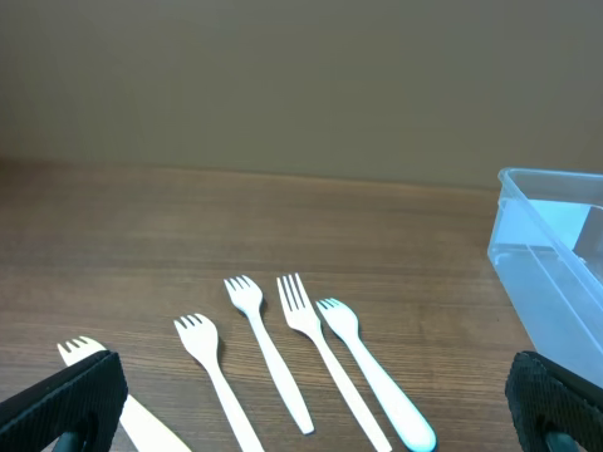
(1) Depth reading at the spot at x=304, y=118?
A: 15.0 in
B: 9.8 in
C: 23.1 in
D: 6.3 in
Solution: C
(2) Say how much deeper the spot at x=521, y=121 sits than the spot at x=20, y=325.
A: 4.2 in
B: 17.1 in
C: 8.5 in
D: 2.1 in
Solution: C
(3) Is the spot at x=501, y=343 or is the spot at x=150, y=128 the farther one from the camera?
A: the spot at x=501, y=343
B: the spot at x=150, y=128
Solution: B
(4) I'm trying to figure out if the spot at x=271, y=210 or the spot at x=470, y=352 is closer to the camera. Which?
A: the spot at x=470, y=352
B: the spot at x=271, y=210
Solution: A
